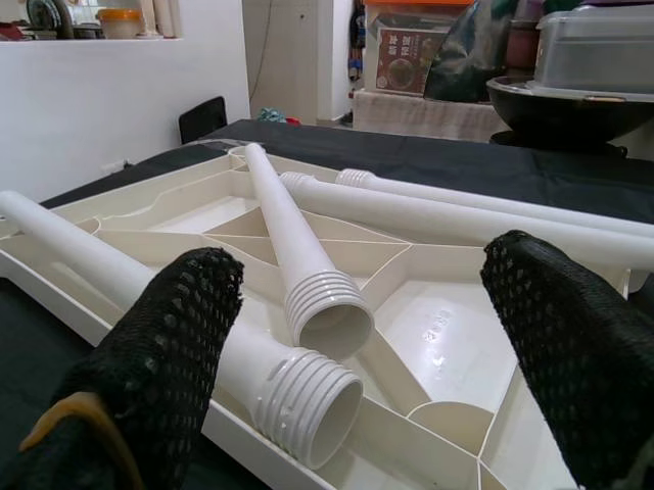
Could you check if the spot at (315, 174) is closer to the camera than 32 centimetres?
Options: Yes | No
No
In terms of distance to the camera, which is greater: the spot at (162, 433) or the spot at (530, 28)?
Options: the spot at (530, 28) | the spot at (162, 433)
the spot at (530, 28)
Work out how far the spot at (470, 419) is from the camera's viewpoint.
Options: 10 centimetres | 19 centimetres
19 centimetres
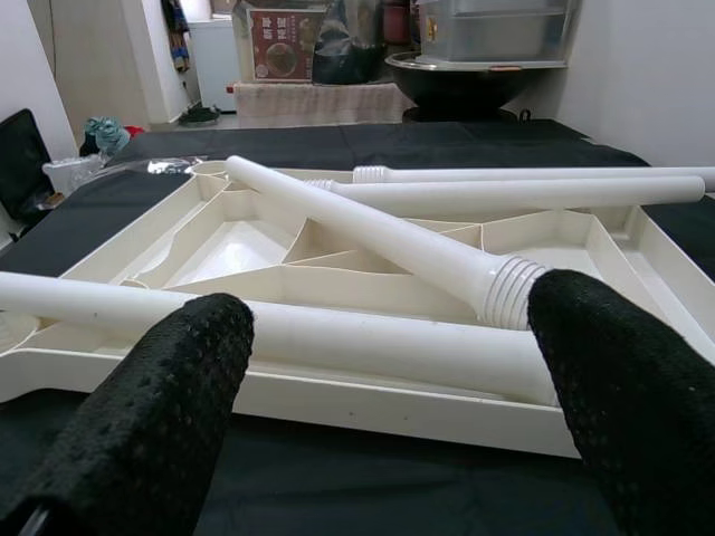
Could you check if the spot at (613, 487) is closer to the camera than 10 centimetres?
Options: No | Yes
Yes
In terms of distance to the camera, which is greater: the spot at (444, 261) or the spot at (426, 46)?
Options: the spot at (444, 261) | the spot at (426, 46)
the spot at (426, 46)
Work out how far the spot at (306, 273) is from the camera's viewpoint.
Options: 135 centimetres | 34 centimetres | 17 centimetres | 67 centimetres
34 centimetres
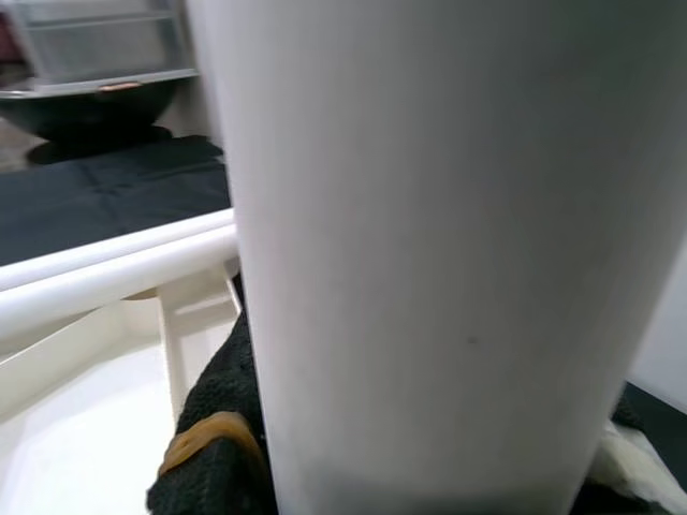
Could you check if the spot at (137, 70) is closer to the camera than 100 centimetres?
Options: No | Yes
Yes
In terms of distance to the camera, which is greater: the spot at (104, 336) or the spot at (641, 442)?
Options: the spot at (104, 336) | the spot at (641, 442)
the spot at (104, 336)
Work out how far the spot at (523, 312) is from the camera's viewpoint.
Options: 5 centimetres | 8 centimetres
5 centimetres
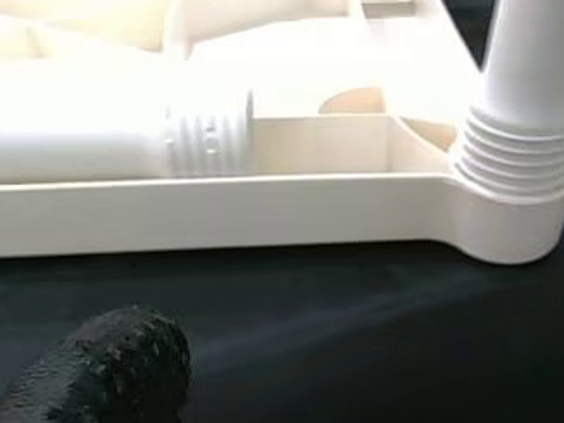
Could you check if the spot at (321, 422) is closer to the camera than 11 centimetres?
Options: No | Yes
No
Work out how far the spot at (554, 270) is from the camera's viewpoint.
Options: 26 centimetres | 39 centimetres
26 centimetres
